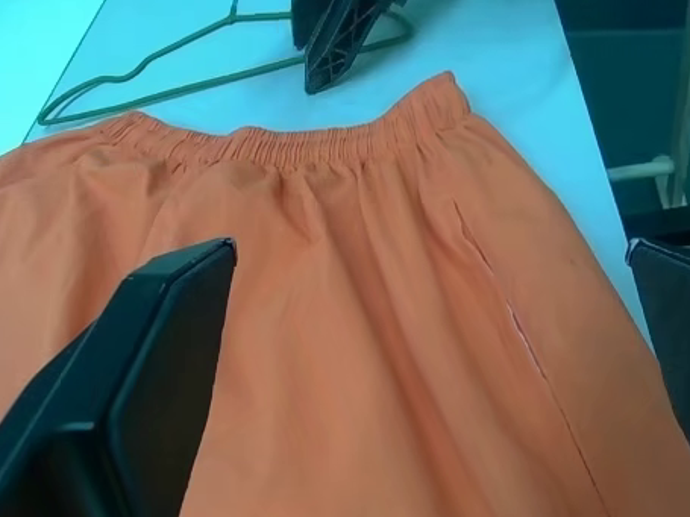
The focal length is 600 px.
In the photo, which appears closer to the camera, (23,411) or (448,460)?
(23,411)

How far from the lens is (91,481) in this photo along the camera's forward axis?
0.213 ft

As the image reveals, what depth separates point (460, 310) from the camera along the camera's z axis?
22.2cm

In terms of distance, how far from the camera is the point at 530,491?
178 mm

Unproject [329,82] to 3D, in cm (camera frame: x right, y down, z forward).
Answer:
(-0.9, -10.5, 35.3)

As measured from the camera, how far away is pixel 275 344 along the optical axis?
240 millimetres

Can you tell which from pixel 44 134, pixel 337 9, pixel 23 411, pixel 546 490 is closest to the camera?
pixel 23 411

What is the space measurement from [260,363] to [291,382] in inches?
0.74

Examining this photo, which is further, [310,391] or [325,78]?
[325,78]

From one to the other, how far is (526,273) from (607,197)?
62 mm

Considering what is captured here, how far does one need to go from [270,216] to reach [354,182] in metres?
0.042

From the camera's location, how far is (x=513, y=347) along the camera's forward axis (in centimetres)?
20.4

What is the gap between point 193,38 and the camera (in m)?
0.447

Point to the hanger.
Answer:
(150, 76)

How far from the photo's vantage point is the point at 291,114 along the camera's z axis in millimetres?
351

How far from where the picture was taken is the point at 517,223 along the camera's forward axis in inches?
8.90

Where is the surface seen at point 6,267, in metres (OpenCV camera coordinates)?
(-0.179, 0.005, 0.325)

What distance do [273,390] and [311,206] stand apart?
0.086m
